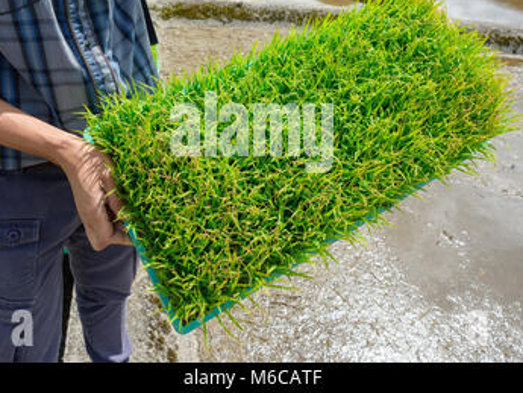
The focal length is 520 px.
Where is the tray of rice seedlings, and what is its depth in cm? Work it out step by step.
Pixel: (296, 147)
Opposite edges: (129, 229), (490, 50)
Size in the image = sqrt((490 - 129)**2 + (229 - 50)**2) = 403 px
Actual size ~ 58.4 cm
Depth = focal length * actual size / size in the image = 520 * 58.4 / 403 = 75.4 cm
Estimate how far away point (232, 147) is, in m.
0.74
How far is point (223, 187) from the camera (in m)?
0.72
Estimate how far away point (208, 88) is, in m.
0.78
